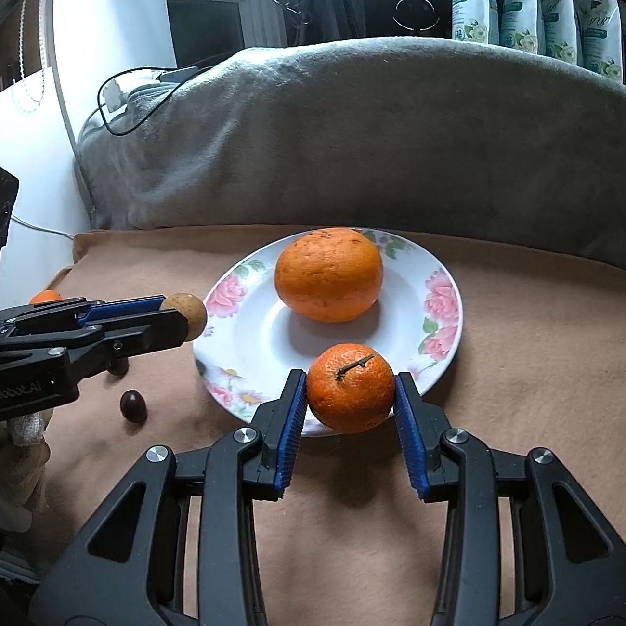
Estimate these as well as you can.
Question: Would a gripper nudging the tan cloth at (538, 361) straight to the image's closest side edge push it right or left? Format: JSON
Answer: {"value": "right"}

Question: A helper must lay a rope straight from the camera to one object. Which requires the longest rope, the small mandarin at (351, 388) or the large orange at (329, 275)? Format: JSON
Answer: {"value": "the large orange"}

